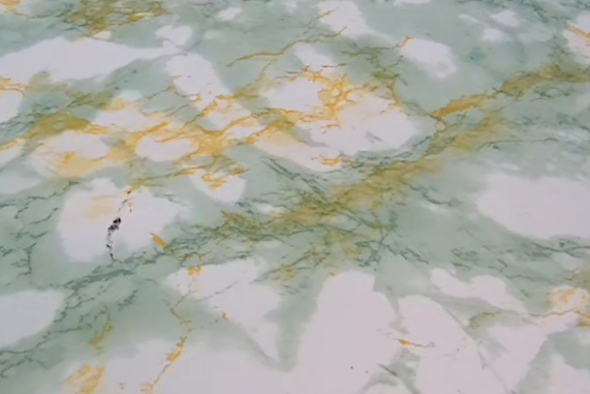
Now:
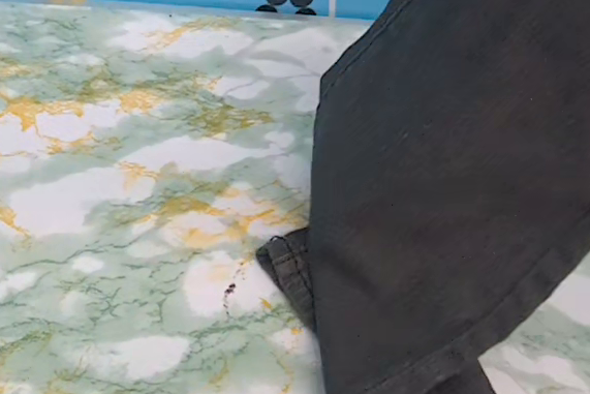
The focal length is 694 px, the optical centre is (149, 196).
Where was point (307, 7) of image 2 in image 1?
out of view
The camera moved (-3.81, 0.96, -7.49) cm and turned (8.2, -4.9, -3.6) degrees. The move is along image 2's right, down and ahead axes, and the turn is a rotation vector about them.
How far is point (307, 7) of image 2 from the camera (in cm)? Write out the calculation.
Same point in image 1: out of view, so can't triangulate
Estimated depth ≈ 60.1 cm
